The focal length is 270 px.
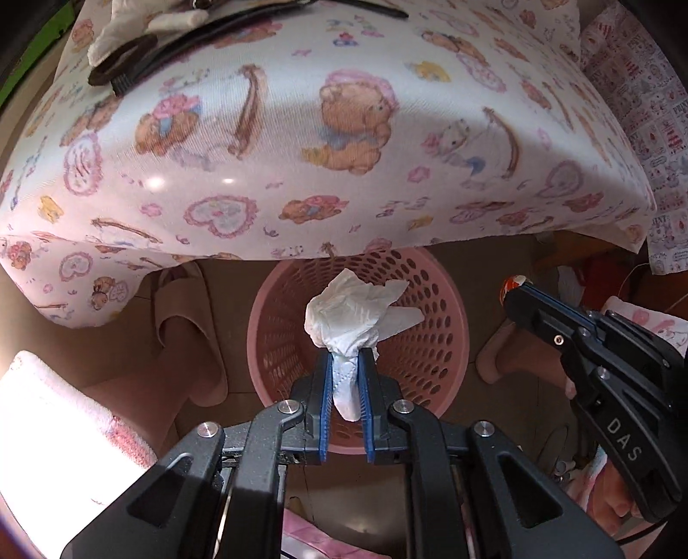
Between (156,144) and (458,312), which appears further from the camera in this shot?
(458,312)

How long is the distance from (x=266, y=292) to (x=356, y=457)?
39.8 cm

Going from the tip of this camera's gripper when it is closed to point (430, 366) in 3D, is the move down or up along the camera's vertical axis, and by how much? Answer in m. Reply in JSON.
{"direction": "down", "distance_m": 0.070}

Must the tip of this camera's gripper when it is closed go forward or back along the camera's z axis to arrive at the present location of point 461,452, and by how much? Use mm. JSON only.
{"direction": "back", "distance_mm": 67}

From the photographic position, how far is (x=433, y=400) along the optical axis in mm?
275

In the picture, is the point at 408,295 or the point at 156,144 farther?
the point at 408,295

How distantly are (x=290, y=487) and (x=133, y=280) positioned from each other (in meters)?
0.48

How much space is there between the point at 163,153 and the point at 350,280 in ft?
0.35

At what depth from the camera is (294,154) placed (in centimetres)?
7.4

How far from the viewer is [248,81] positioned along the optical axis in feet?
0.20

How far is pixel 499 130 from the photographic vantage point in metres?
0.07

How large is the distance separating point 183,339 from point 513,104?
48.2 cm

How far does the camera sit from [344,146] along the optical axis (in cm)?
7.5

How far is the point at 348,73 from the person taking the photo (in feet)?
0.21

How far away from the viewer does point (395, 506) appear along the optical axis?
1.409ft

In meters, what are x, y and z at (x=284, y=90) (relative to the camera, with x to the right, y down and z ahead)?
(-0.017, -0.058, 0.061)

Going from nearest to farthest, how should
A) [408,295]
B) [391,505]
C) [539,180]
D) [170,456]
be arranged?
[170,456] < [539,180] < [408,295] < [391,505]

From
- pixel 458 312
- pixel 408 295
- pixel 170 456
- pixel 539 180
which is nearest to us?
pixel 170 456

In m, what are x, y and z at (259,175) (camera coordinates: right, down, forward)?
(-0.028, -0.038, 0.081)

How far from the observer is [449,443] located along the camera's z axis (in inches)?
2.57

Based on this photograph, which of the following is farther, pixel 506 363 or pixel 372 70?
pixel 506 363

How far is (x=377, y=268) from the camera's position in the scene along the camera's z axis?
1.187 ft

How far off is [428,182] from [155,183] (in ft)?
0.34

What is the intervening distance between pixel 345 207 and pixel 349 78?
0.07m

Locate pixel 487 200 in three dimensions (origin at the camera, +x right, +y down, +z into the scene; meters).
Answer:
(0.078, -0.046, 0.121)

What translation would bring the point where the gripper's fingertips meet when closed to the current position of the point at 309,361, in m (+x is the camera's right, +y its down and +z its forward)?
(-0.058, 0.096, 0.321)

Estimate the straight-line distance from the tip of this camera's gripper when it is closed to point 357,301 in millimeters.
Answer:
29
